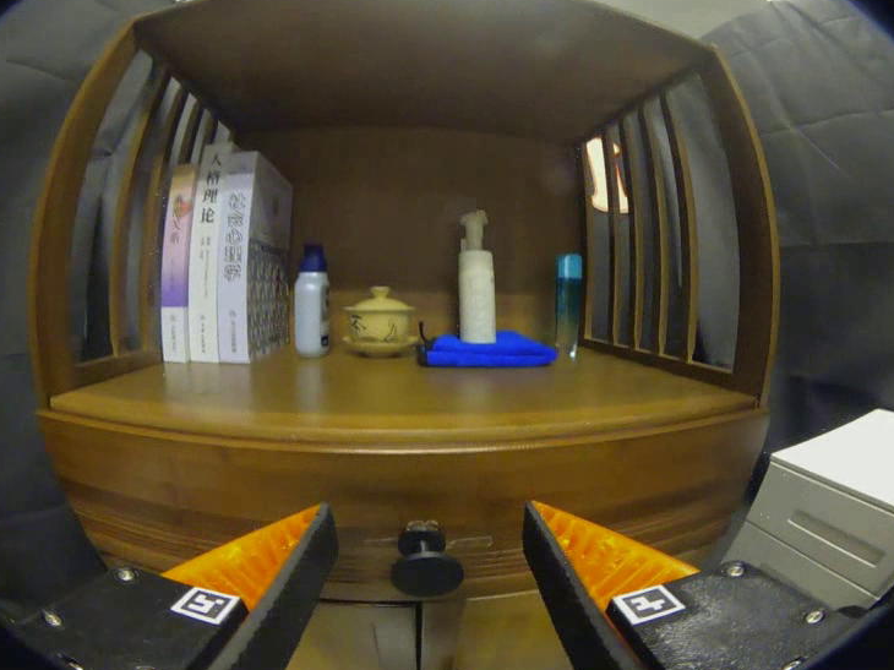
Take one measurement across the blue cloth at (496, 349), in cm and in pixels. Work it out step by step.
Physical size ≈ 12.9 cm
Opposite edges: (426, 349), (555, 349)
Apparent size = 555 - 426 = 129 px
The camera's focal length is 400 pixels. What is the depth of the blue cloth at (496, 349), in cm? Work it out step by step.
Depth = focal length × physical size / apparent size = 400 × 12.9 / 129 = 40.0 cm
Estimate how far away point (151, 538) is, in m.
0.189
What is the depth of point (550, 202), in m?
0.541
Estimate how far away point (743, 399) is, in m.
0.232
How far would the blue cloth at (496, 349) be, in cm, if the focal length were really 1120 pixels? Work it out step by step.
Depth = focal length × physical size / apparent size = 1120 × 12.9 / 129 = 112.0 cm
